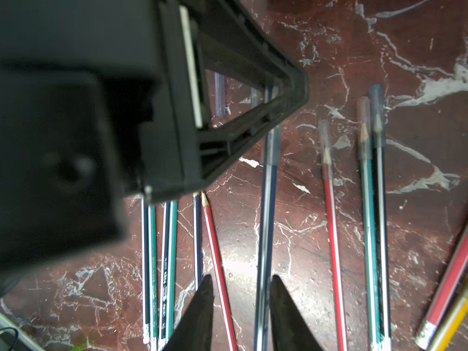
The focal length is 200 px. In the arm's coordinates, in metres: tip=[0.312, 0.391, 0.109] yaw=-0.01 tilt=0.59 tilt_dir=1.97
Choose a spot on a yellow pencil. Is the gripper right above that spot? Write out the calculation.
Yellow pencil: at (466, 299)
Spot straight below the gripper: (266, 238)
Error right in the image ≈ 0.143 m
Error up in the image ≈ -0.029 m
Image right, in the arm's axes = (cos(yaw), sin(yaw)) = (cos(-0.01), sin(-0.01)) = (1.000, -0.010)
Image up, in the arm's axes = (-sin(yaw), cos(yaw)) = (0.010, 1.000)
Move = error right × image right + error up × image up = 0.143 × (1.000, -0.010) + (-0.029) × (0.010, 1.000) = (0.143, -0.030) m
Target = tip + move = (0.312, 0.391) + (0.143, -0.030) = (0.455, 0.361) m
Length of the move = √(0.143² + (-0.030)²) = 0.146 m
Lined up (within 0.02 m)? 0.146 ≥ 0.02, so no
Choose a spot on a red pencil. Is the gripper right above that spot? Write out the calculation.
Red pencil: at (216, 259)
Spot straight below the gripper: (266, 238)
Error right in the image ≈ -0.049 m
Error up in the image ≈ -0.020 m
Image right, in the arm's axes = (cos(yaw), sin(yaw)) = (cos(-0.01), sin(-0.01)) = (1.000, -0.010)
Image up, in the arm's axes = (-sin(yaw), cos(yaw)) = (0.010, 1.000)
Move = error right × image right + error up × image up = -0.049 × (1.000, -0.010) + (-0.020) × (0.010, 1.000) = (-0.049, -0.020) m
Target = tip + move = (0.312, 0.391) + (-0.049, -0.020) = (0.263, 0.371) m
Length of the move = √((-0.049)² + (-0.020)²) = 0.053 m
Lined up (within 0.02 m)? 0.053 ≥ 0.02, so no
